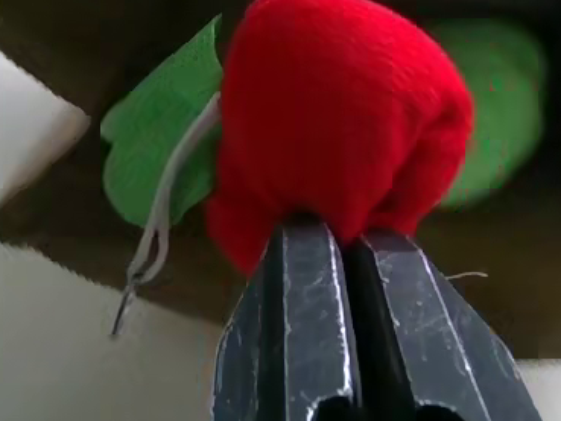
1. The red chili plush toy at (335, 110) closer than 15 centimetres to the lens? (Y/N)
Y
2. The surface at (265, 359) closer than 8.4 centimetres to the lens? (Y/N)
Y
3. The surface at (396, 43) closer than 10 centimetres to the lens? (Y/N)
Y
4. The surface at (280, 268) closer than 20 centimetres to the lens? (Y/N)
Y
